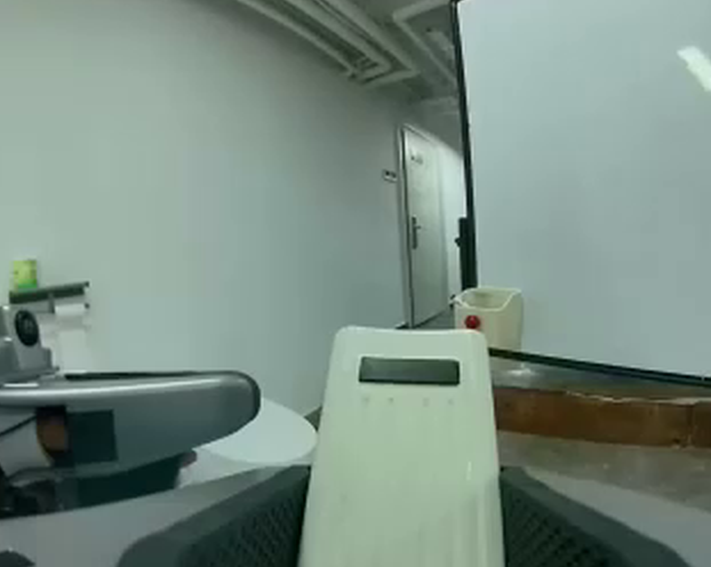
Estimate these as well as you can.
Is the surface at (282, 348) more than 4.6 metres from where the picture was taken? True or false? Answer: false
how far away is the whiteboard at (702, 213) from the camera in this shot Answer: about 0.401 metres
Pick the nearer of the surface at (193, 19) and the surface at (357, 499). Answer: the surface at (357, 499)
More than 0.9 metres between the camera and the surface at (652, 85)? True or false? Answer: false
